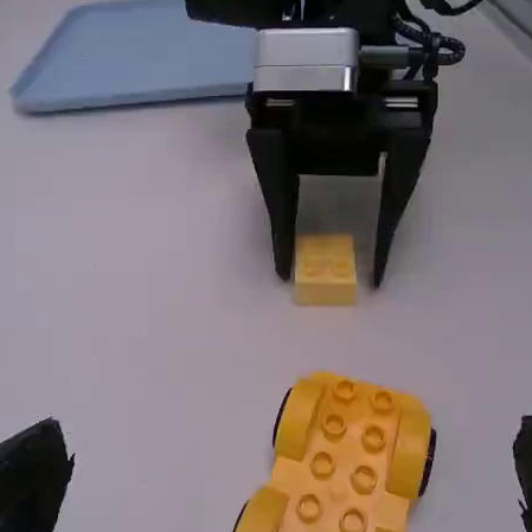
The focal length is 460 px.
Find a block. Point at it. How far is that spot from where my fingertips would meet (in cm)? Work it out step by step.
Where the fingertips would meet: at (293, 443), depth ≈ 9.5 cm
Block: at (325, 273), depth ≈ 24.8 cm
Ahead = object depth - fingertip depth = 24.8 - 9.5 = 15.3 cm
Right of the fingertips ≈ 1.8 cm
Down from the fingertips ≈ -3.6 cm
Distance = √(ahead² + right² + down²) = √(15.3² + 1.8² + (-3.6)²) = 15.8 cm
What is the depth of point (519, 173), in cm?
32.9
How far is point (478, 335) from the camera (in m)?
0.237
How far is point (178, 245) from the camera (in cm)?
29.1
